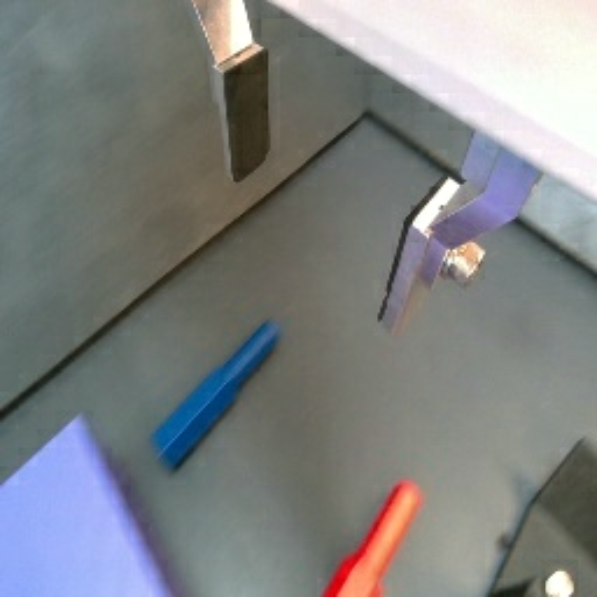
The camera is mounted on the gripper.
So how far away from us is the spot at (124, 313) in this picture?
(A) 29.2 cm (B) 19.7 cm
(A)
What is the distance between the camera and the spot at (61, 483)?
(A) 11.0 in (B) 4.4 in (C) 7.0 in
(C)
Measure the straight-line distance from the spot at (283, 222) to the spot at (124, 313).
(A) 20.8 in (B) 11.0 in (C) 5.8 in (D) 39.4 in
(C)
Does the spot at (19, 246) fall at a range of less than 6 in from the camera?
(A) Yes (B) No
(B)
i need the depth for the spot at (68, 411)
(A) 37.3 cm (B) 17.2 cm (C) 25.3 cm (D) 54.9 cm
(C)
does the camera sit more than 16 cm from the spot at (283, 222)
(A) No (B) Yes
(B)
